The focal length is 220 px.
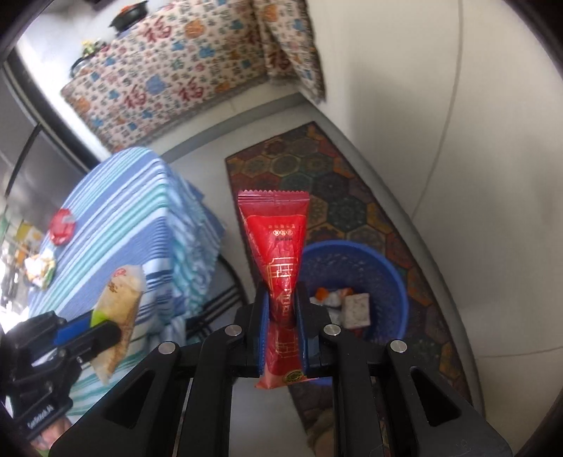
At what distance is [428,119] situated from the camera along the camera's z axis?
284mm

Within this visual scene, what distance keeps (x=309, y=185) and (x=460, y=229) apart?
54.8 cm

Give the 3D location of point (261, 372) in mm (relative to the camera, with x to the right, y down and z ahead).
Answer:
(-6, 51, 67)

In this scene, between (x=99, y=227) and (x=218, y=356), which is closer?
(x=218, y=356)

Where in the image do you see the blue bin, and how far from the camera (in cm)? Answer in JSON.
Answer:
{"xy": [390, 281], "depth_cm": 35.1}

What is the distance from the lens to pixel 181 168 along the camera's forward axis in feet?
3.405

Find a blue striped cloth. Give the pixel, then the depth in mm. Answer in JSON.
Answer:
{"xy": [123, 218], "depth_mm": 262}

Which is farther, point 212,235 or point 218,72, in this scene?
point 218,72

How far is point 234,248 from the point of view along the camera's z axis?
0.728 m

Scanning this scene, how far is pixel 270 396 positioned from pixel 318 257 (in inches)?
17.69

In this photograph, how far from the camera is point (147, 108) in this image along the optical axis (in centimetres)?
74.5

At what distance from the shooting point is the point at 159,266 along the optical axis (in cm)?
21.1

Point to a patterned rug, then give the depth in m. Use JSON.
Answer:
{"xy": [334, 197], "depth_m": 0.727}

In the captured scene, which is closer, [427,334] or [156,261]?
[156,261]

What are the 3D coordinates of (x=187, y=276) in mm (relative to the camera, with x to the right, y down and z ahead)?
(-150, 71, 328)

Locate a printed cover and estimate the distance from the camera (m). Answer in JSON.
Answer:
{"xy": [169, 77], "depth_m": 0.670}

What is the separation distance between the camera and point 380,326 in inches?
16.32

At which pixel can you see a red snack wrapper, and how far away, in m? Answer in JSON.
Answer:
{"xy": [278, 246], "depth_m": 0.121}

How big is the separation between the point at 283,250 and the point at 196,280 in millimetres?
295

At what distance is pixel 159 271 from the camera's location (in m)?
0.211

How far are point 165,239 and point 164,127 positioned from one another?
930 millimetres

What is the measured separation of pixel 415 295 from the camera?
1.685ft
